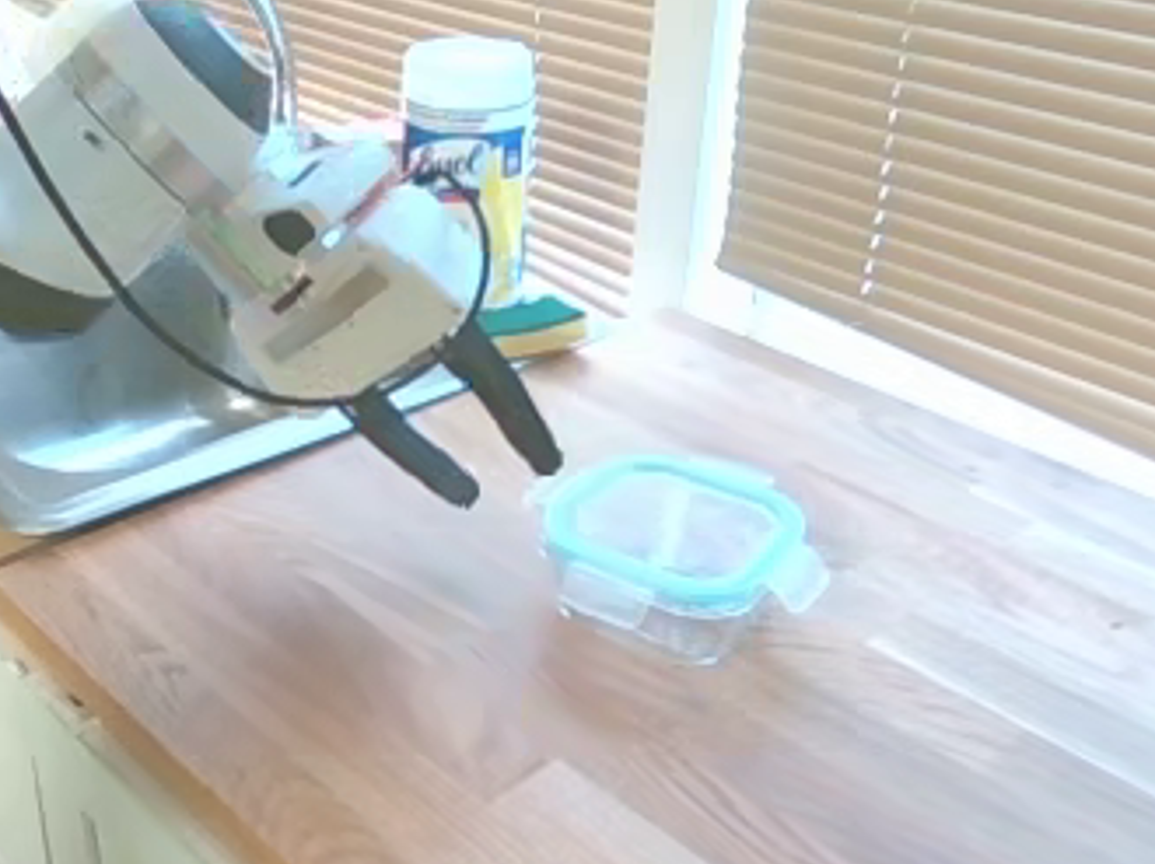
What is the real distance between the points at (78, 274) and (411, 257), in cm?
16.0
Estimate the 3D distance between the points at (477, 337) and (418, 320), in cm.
3.9
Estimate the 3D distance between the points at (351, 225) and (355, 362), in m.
0.11
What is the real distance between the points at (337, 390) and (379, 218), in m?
0.14
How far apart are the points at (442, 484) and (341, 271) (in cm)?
16.1
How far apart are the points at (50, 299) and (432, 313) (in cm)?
18.8
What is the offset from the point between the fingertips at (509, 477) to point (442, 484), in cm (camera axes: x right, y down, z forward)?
-3.8, 0.4, 2.6
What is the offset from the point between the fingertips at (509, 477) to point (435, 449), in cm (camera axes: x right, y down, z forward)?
-4.2, -1.7, 2.8
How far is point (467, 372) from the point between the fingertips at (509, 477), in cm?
9.0
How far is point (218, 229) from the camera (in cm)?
72.6
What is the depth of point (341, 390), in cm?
80.7
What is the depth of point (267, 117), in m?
0.66
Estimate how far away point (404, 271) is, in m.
0.69
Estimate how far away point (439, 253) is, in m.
0.69
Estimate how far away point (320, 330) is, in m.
0.78
